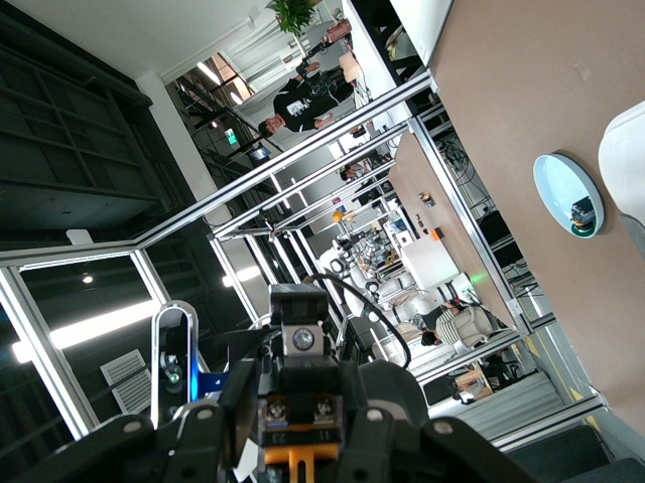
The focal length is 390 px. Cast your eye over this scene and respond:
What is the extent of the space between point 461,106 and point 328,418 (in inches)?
44.98

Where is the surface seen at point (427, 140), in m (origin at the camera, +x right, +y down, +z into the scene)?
(0.487, -0.489, 1.848)

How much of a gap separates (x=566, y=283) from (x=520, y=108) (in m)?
0.503

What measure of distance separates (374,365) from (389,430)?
0.959ft

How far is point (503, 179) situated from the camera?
1.073 m

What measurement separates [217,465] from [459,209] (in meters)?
1.883

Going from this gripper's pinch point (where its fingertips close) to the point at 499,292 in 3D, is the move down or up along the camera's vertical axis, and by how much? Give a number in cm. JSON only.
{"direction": "down", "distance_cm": 17.8}

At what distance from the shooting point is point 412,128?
1.877 meters

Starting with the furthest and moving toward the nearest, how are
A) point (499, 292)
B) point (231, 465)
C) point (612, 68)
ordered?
point (499, 292), point (612, 68), point (231, 465)

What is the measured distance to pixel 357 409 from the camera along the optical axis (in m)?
0.123

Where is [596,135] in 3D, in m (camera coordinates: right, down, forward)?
(0.425, -0.169, 0.605)

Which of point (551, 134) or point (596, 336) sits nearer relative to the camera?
point (551, 134)

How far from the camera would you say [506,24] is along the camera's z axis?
0.686 metres

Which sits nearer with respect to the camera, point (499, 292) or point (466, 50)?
point (466, 50)

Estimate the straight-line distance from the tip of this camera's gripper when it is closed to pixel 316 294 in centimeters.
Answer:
4.0

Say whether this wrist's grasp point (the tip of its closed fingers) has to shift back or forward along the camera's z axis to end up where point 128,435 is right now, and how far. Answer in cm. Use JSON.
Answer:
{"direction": "back", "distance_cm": 6.1}

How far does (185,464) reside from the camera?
0.087 m

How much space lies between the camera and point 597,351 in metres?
1.053

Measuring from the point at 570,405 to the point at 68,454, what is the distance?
5.071 feet

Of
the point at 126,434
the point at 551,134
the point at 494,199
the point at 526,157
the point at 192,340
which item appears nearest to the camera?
the point at 126,434

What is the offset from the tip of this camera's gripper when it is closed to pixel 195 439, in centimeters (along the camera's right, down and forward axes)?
(-2.4, -0.8, -6.1)

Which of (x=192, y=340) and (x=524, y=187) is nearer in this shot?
(x=192, y=340)

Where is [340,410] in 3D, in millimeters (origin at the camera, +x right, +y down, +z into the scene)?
(5, 58, 134)

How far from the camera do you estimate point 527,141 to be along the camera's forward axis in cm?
83.0

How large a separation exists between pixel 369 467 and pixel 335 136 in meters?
1.289

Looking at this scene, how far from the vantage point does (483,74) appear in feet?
2.849

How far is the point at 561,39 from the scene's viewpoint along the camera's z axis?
1.872ft
